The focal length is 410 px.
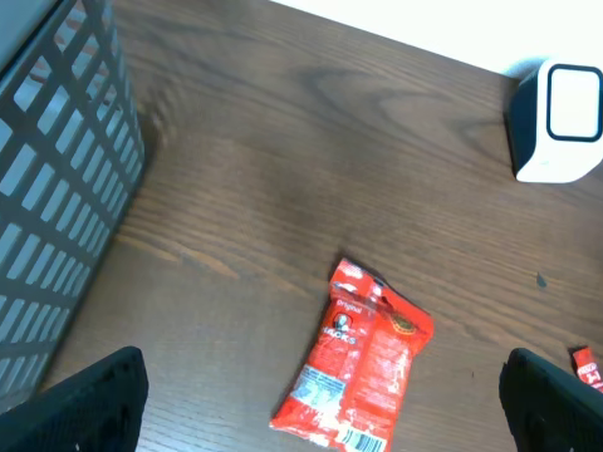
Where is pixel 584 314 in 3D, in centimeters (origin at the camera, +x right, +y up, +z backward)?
(32.2, -10.1, -44.5)

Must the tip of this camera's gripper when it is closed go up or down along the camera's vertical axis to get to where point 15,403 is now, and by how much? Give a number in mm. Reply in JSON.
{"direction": "down", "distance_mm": 95}

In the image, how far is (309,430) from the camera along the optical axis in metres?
0.363

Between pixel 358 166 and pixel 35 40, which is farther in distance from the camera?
pixel 358 166

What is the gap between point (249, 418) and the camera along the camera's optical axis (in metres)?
0.379

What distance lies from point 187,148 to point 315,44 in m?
0.213

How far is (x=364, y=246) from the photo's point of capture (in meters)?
0.441

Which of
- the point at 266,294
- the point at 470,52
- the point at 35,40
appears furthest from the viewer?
the point at 470,52

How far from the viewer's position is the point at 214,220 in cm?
43.1

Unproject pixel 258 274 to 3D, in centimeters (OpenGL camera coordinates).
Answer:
(-4.4, -4.9, -41.9)

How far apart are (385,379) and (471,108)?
1.164 feet

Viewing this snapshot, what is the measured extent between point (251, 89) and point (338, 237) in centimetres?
20.4

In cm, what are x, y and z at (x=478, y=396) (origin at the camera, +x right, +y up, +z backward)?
(18.0, -17.4, -40.6)

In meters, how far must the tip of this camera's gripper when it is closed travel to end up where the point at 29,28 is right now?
0.181

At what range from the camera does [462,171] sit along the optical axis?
48.3 cm

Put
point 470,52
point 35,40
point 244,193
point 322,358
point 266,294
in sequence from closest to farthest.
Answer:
point 35,40, point 322,358, point 266,294, point 244,193, point 470,52

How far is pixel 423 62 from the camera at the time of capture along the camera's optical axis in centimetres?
52.6

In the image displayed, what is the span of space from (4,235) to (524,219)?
0.491m

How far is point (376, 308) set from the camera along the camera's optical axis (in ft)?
1.278

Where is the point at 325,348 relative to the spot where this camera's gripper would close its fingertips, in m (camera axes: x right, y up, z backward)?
(0.019, -0.079, -0.279)

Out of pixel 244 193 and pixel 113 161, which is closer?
pixel 113 161

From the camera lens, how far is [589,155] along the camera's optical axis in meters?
0.440

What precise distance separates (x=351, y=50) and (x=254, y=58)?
12.4 centimetres

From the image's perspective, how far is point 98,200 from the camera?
0.314 m

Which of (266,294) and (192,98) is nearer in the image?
(266,294)

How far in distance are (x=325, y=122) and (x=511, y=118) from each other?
235 mm

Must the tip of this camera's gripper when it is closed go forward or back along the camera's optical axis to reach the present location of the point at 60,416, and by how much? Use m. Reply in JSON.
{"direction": "back", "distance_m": 0.026}
